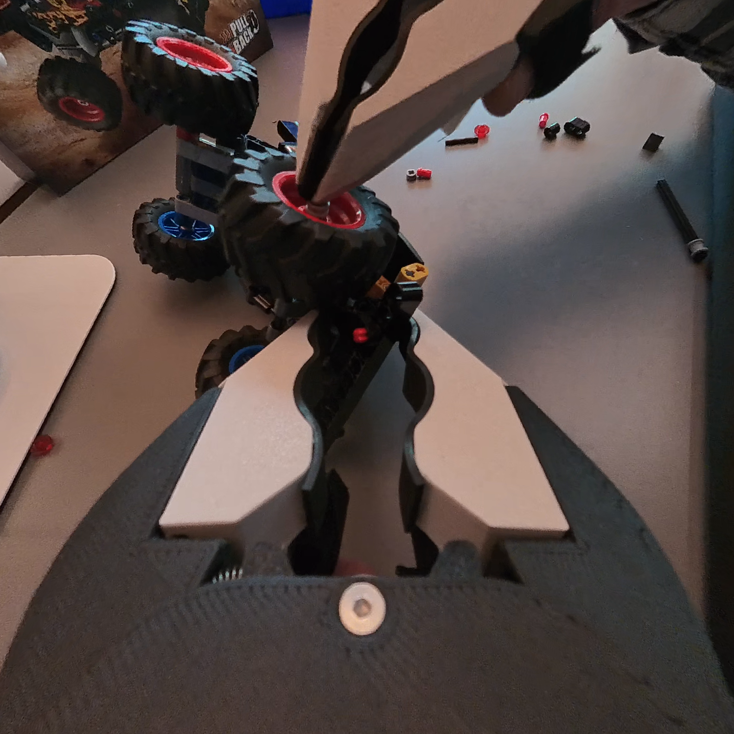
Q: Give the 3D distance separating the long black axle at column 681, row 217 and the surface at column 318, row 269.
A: Roughly 9.0 in.
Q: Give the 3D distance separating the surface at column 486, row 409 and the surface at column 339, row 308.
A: Roughly 2.3 in.
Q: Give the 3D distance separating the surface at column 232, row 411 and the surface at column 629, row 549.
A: Roughly 3.1 in.
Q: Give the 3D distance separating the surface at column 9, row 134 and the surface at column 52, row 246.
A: Roughly 3.3 in.
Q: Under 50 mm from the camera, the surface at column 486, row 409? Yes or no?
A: No
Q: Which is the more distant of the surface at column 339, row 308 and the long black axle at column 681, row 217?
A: The long black axle at column 681, row 217 is further.
